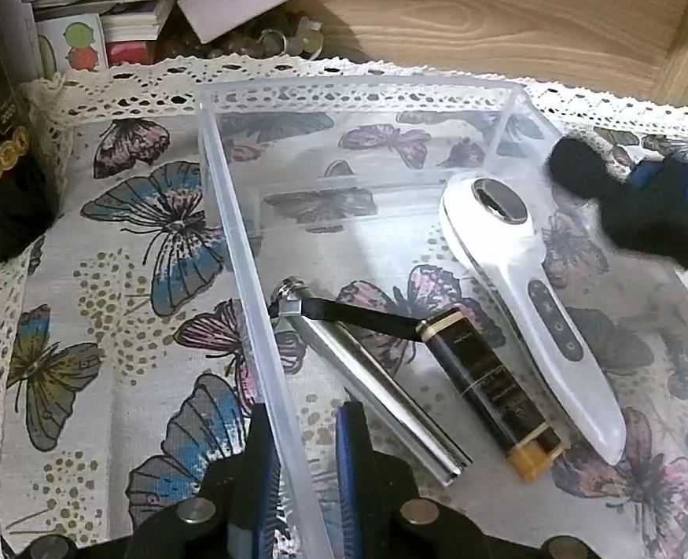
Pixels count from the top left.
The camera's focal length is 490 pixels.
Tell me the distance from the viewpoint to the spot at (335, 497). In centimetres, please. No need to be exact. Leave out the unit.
16
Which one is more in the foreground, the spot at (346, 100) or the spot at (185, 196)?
spot at (346, 100)
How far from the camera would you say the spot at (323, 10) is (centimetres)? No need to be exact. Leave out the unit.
34
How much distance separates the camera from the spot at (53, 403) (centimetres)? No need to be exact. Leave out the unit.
17
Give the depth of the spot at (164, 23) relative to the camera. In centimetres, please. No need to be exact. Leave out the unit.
25
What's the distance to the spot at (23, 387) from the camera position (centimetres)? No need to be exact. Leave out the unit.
17
